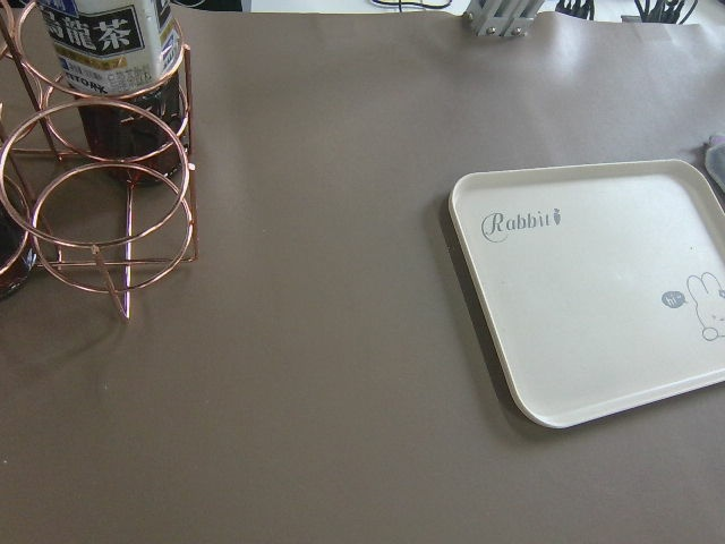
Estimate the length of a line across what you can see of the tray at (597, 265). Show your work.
True span ≈ 22.4 cm
Opposite edges: (573, 167), (643, 403)
Apparent span = √((643 - 573)² + (403 - 167)²) = 246 px
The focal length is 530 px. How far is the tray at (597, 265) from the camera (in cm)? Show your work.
Depth = focal length × true span / apparent span = 530 × 22.4 / 246 = 48.3 cm
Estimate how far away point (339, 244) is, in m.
0.413
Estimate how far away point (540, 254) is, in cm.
46.3
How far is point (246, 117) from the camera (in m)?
0.436
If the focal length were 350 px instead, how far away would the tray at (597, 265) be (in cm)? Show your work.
Depth = focal length × true span / apparent span = 350 × 22.4 / 246 = 31.9 cm
